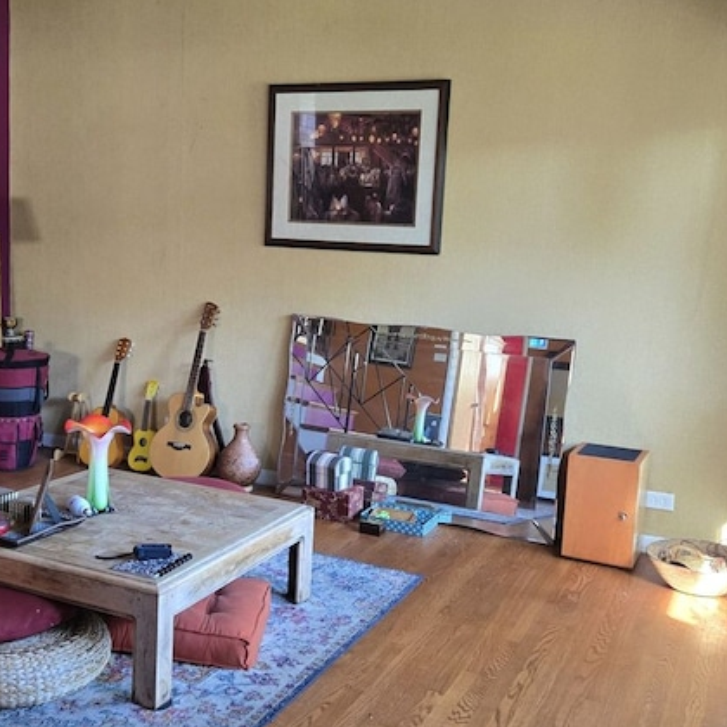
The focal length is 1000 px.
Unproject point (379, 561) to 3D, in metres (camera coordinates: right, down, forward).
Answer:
(0.06, 0.80, 4.01)

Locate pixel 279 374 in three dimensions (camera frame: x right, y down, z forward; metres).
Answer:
(-0.43, 0.06, 5.07)

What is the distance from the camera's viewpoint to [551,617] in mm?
3549

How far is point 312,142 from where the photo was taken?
16.0 ft

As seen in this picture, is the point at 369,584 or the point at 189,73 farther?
the point at 189,73

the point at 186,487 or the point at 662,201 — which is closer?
the point at 186,487

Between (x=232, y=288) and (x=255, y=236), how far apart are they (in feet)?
0.96

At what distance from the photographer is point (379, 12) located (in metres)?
4.68

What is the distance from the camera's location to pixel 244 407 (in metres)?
5.18

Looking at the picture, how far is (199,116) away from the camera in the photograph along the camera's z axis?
511cm

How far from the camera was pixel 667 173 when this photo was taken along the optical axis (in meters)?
4.26

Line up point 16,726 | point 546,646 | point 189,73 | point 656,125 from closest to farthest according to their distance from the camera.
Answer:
point 16,726 → point 546,646 → point 656,125 → point 189,73

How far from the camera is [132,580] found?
8.53 ft

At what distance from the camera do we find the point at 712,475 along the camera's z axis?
169 inches

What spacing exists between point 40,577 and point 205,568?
452mm

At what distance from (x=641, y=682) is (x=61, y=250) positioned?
3.84 metres

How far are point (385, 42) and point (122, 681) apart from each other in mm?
3159

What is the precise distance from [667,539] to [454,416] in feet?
3.44

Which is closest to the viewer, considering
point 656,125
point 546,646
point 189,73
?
point 546,646

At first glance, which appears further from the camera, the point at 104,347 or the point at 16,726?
the point at 104,347

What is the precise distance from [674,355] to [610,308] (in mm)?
330

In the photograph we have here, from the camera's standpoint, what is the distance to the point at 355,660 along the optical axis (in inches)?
121

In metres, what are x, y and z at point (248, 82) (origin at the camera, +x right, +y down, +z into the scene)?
(-0.58, -1.41, 4.99)
